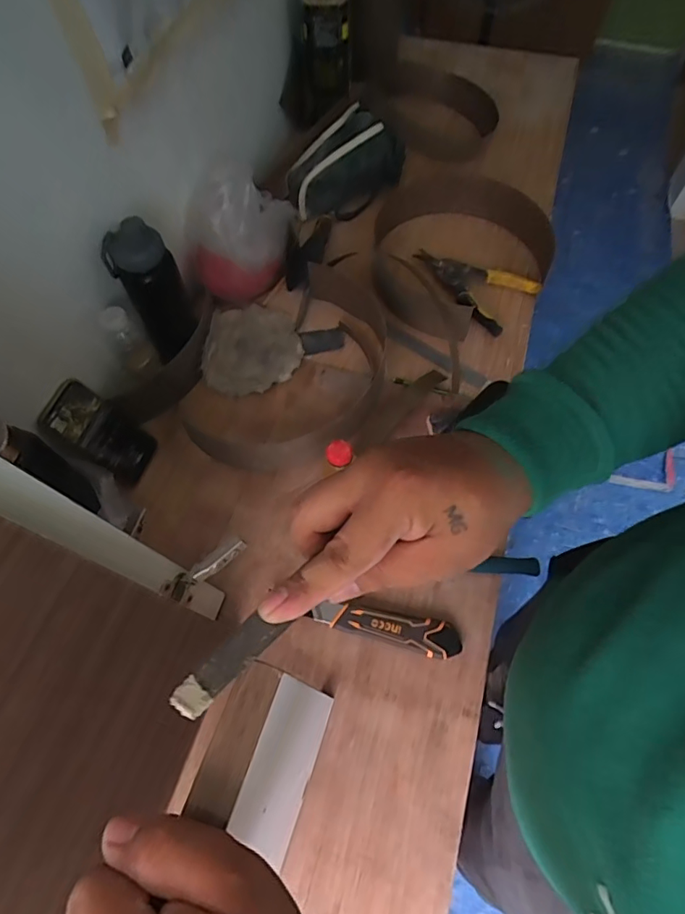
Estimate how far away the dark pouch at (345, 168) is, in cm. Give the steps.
Edges: (390, 127), (300, 217)
Actual span ~ 26.1 cm
Span in pixels = sqrt((390 - 300)**2 + (217 - 127)**2) = 127 px
Focal length ~ 500 px
Distance from the camera = focal length * actual span / span in pixels = 500 * 26.1 / 127 = 102.8 cm
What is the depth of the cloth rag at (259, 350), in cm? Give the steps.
Edges: (202, 353), (304, 353)
Actual span ~ 17.8 cm
Span in pixels = 304 - 202 = 102 px
Distance from the camera = focal length * actual span / span in pixels = 500 * 17.8 / 102 = 87.3 cm
